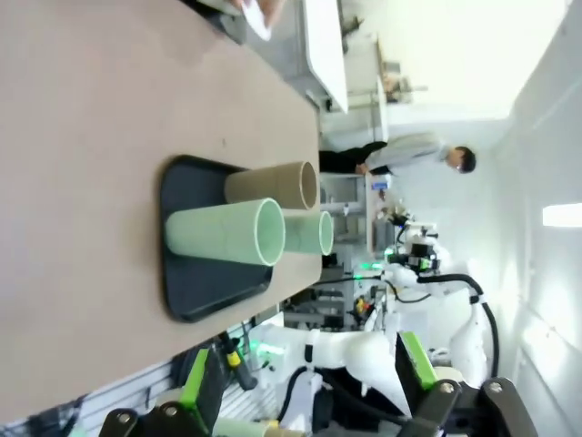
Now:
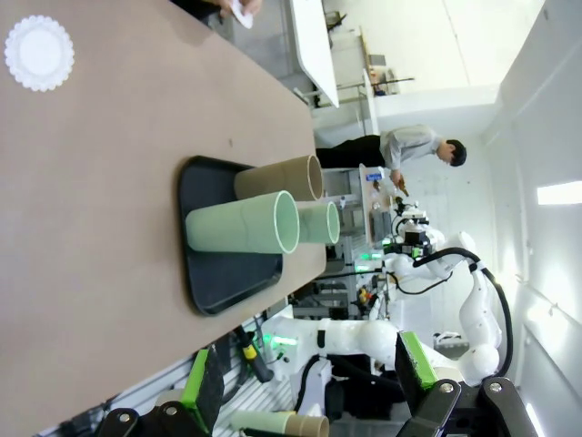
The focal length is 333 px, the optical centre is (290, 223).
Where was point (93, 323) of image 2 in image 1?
[58, 323]
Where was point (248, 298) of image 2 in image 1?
[231, 306]
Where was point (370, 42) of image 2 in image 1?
[386, 49]
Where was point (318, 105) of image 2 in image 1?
[330, 109]
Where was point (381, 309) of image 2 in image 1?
[377, 321]
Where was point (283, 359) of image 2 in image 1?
[268, 367]
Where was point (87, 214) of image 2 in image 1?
[59, 210]
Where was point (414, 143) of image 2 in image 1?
[421, 152]
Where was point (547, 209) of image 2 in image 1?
[552, 231]
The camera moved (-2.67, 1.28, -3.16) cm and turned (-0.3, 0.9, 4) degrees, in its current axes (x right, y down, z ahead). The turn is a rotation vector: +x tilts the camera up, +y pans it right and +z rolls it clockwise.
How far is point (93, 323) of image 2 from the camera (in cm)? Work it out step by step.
Same point in image 1: (58, 323)
Lens distortion: too large to triangulate
Depth by eye ≈ 31.9 cm
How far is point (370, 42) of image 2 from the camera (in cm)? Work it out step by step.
Same point in image 1: (386, 49)
Lens distortion: too large to triangulate
Depth by eye ≈ 453.9 cm
